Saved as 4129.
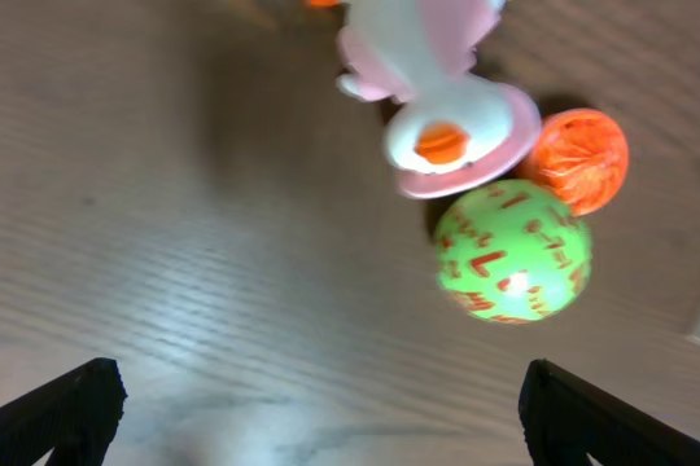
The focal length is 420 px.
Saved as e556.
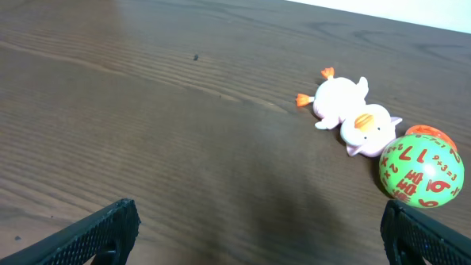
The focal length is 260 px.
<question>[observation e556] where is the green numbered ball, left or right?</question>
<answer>right</answer>
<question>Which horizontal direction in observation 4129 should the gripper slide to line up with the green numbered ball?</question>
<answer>right</answer>
